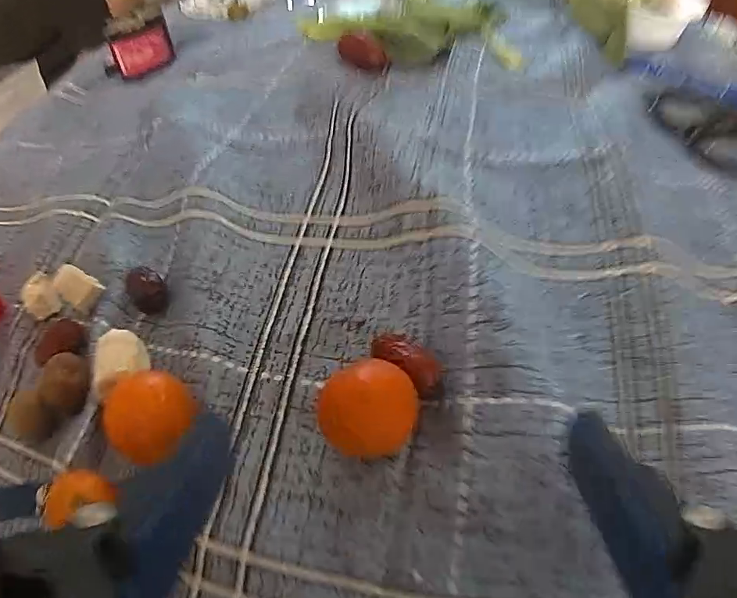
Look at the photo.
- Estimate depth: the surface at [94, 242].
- 23.5 cm
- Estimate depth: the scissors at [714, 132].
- 25.9 cm
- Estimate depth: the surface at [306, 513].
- 14.7 cm
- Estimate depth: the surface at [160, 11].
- 34.7 cm
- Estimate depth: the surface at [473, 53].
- 33.1 cm
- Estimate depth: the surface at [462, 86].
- 29.8 cm
